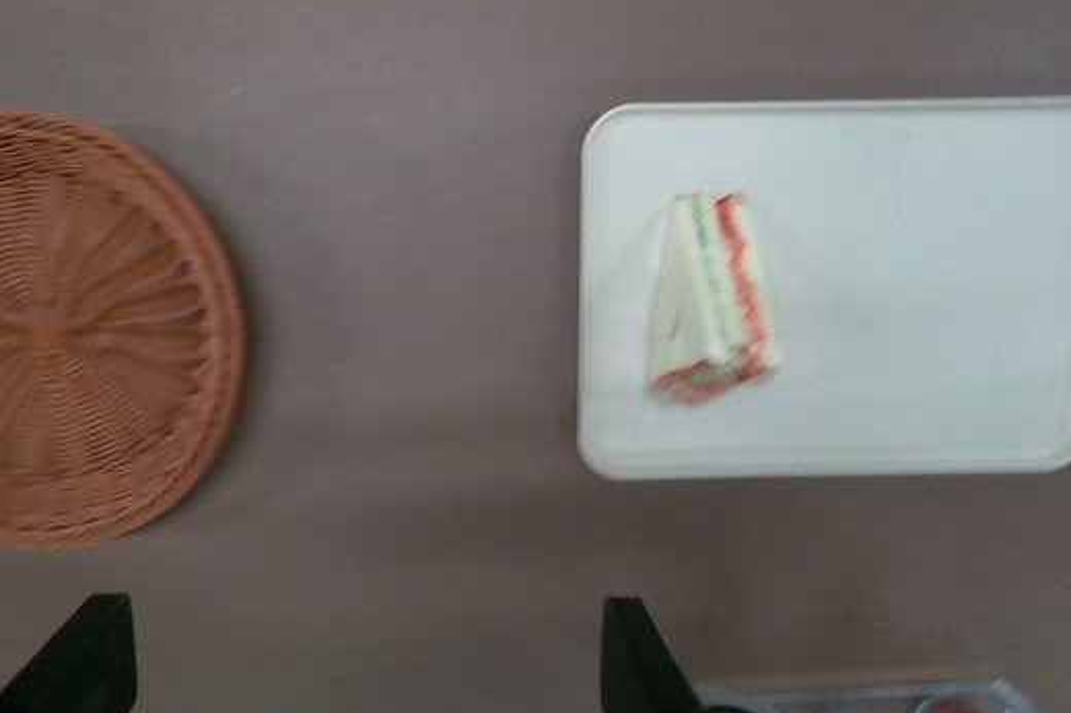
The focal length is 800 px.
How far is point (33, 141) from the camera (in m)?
0.512
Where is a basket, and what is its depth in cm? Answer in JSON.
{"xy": [27, 322], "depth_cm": 57.1}
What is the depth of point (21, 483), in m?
0.578
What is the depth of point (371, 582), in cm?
60.8
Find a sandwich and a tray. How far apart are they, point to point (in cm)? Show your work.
Sandwich: at (711, 297), depth ≈ 52.0 cm
Tray: at (921, 219), depth ≈ 56.0 cm
Difference in the image plane ≈ 17.3 cm
Depth difference = 56.0 - 52.0 = 4.0 cm
Total distance = √(difference in the image plane² + depth difference²) = √(17.3² + 4.0²) = 17.8 cm
